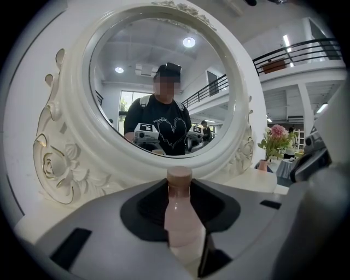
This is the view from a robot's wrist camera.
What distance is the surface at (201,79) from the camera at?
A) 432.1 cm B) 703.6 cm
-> A
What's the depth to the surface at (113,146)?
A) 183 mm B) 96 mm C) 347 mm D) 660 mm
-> B
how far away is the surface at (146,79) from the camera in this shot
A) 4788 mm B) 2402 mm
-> A
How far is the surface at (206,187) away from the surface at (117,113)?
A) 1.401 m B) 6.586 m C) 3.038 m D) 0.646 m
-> B
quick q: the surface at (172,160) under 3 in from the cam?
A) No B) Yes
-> A
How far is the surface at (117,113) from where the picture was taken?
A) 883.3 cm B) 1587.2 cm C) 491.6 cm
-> C
